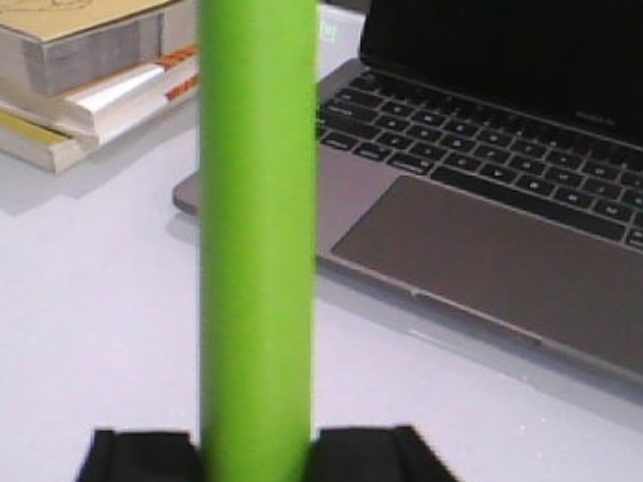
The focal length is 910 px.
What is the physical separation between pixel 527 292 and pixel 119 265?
175 mm

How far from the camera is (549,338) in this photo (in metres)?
0.37

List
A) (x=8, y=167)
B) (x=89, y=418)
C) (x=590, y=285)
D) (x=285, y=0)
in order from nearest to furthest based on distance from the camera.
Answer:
(x=285, y=0)
(x=89, y=418)
(x=590, y=285)
(x=8, y=167)

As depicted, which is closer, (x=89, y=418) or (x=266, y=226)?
(x=266, y=226)

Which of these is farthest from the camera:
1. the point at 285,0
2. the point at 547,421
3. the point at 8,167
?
the point at 8,167

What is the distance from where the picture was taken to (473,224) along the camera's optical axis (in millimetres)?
434

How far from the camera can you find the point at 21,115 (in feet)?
1.48

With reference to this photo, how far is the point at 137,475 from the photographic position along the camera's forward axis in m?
0.10

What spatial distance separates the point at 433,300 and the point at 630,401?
0.08 meters

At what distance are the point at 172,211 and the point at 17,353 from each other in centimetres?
11.6

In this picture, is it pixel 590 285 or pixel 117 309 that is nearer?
pixel 117 309

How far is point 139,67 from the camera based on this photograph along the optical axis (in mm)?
465

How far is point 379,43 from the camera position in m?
0.57

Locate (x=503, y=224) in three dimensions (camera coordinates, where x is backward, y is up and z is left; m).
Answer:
(-0.437, 0.008, -0.085)

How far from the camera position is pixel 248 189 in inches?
3.90

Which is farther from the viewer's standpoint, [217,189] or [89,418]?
[89,418]

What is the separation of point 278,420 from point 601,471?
0.25 m

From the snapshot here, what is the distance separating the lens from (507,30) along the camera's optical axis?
54.0 centimetres

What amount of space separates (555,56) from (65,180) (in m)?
0.28

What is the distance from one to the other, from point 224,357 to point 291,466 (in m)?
0.01

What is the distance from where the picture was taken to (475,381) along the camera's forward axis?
1.172 feet

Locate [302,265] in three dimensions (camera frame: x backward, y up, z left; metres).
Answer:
(-0.104, -0.003, 0.002)

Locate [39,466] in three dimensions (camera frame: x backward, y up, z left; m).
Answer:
(-0.295, -0.075, 0.093)
